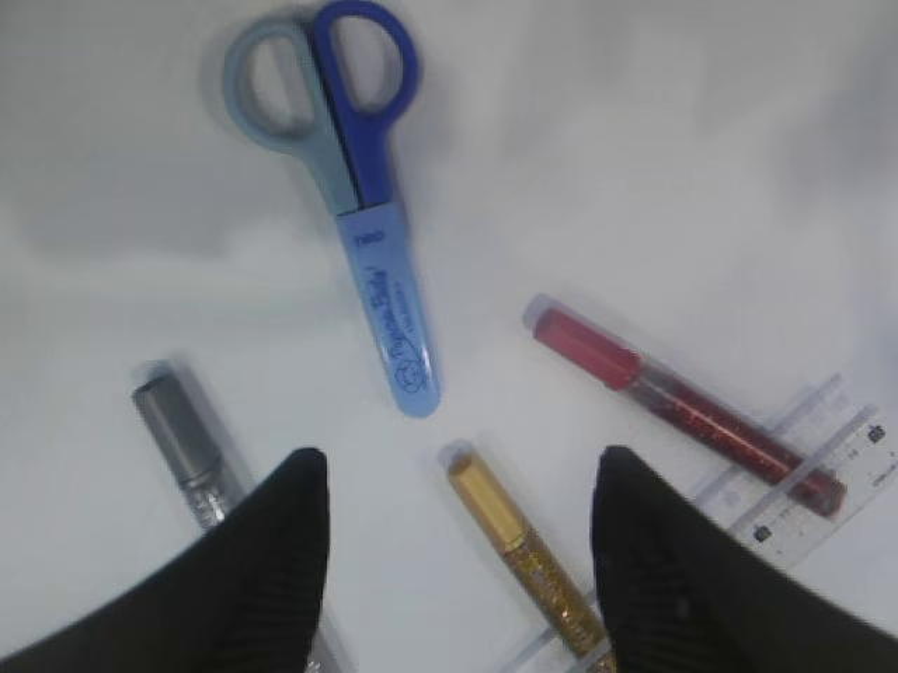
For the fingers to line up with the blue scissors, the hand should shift 3 cm to the left.
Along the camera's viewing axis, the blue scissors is 20 cm out.
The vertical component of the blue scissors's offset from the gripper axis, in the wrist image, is 4 cm up.
